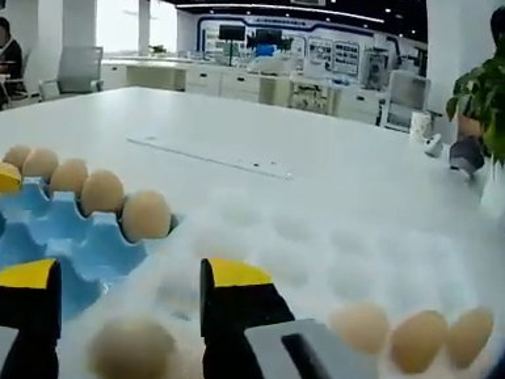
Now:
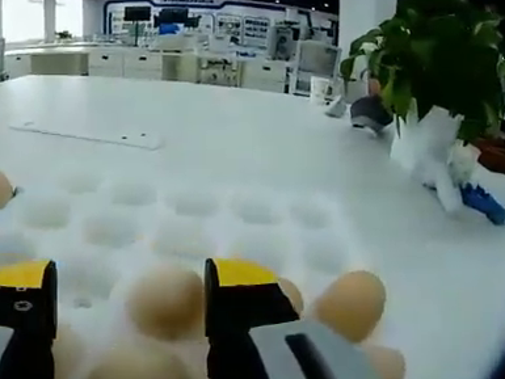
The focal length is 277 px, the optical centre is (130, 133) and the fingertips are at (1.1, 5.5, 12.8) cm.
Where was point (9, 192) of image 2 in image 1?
[169, 219]
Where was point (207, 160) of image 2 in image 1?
[337, 195]
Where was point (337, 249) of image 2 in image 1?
[456, 291]
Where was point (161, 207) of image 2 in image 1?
[325, 245]
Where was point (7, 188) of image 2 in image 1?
[167, 214]
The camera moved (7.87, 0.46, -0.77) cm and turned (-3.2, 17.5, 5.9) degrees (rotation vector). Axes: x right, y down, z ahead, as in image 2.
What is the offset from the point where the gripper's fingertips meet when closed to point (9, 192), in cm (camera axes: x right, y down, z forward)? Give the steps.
Match in image 1: (169, 219)
Lens distortion: too large to triangulate
Estimated depth ≈ 22.6 cm
Right of the camera ≈ -10.7 cm
Down from the camera ≈ 5.3 cm
From the fingertips = (right, down, depth) - fingertips = (-10.7, 5.3, 22.6) - (1.1, 5.5, 12.8) = (-11.8, -0.2, 9.8) cm
Between the fingers? no
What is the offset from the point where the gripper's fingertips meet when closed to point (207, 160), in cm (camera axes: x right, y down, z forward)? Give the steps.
Match in image 1: (337, 195)
Lens distortion: too large to triangulate
Estimated depth ≈ 37.5 cm
Right of the camera ≈ 10.8 cm
Down from the camera ≈ 3.9 cm
From the fingertips = (right, down, depth) - fingertips = (10.8, 3.9, 37.5) - (1.1, 5.5, 12.8) = (9.7, -1.6, 24.7) cm
Between the fingers? no
